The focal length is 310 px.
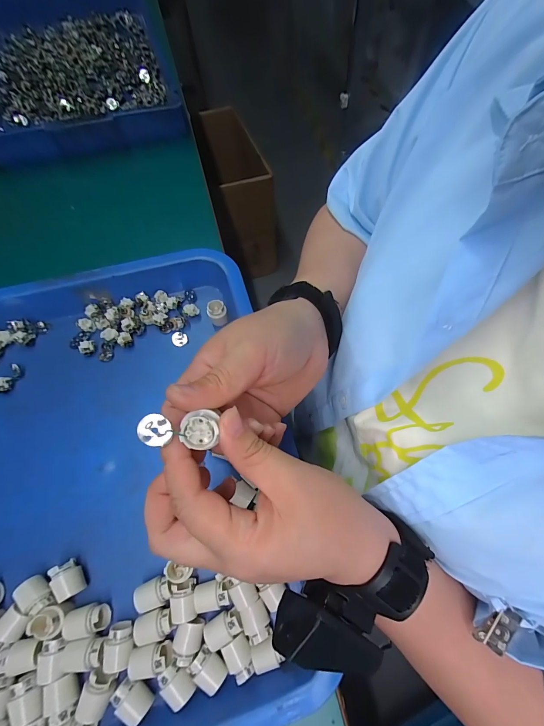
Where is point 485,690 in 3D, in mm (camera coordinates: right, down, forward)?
(130, 198, 154)

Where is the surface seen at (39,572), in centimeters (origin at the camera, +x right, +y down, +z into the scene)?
(-19.2, 17.9, 26.8)

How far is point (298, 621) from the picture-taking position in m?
0.150

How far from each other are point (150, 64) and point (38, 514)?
732 mm

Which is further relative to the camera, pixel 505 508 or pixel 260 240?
pixel 260 240

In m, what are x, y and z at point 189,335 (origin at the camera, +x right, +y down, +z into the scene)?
(-0.090, -0.027, 0.373)

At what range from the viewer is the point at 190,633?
8.99 inches

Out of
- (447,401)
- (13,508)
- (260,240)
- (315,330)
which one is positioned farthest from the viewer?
(260,240)

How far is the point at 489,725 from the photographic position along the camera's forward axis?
0.517ft

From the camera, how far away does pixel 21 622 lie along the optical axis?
0.243 meters

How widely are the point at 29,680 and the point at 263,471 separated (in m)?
0.257

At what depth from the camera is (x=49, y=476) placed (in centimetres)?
31.0

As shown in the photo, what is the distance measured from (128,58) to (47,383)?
2.005 feet

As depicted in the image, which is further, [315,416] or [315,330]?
[315,416]

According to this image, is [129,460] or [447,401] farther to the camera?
[129,460]

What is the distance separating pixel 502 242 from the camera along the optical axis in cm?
14.0

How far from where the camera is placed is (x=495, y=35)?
168 millimetres

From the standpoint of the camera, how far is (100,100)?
0.577m

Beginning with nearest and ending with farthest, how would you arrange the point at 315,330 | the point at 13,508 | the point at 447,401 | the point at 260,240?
1. the point at 447,401
2. the point at 315,330
3. the point at 13,508
4. the point at 260,240

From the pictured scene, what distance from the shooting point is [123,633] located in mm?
234

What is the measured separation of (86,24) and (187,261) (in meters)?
0.637

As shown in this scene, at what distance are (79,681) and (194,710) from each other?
0.090 meters

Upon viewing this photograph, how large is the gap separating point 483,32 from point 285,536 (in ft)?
0.962
